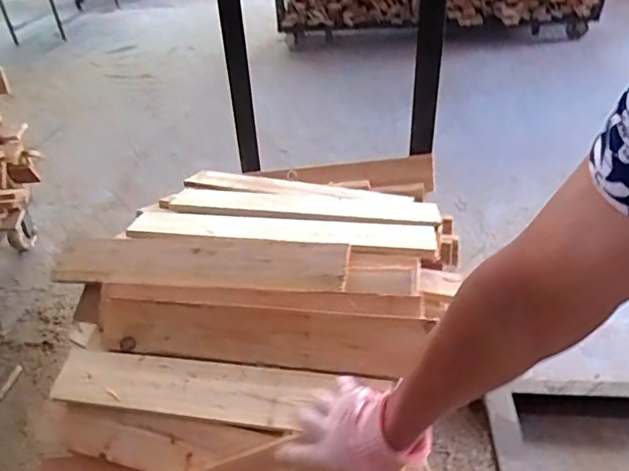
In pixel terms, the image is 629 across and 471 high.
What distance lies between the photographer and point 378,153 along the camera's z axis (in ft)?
7.410

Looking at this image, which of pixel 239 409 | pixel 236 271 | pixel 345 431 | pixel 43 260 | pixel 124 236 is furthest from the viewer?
pixel 43 260

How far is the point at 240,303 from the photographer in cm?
77.6

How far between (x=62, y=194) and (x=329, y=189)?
3.776ft

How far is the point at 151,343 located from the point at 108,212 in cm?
119.4

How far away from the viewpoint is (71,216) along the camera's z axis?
68.90 inches

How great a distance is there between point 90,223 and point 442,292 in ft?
4.434

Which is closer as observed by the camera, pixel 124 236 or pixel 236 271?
pixel 236 271

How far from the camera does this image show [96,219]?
1792 millimetres

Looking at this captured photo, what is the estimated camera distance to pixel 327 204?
38.98 inches

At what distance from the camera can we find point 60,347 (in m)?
1.275

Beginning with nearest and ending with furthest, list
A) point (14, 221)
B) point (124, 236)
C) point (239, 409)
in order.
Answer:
point (239, 409), point (124, 236), point (14, 221)

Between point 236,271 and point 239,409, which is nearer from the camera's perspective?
point 239,409

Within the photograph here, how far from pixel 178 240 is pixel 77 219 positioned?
3.546ft

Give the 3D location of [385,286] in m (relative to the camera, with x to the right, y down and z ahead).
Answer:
(0.102, 0.074, 0.767)

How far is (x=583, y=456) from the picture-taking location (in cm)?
100.3

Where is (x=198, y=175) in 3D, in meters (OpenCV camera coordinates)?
(-0.259, -0.133, 1.150)

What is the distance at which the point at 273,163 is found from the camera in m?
2.043

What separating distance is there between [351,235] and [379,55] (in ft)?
6.516

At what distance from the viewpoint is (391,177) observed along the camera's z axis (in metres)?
1.109

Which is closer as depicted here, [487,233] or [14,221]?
[14,221]

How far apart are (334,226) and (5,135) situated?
986 millimetres

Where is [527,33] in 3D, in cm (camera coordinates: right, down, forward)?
(103.9, -99.2, 260.5)
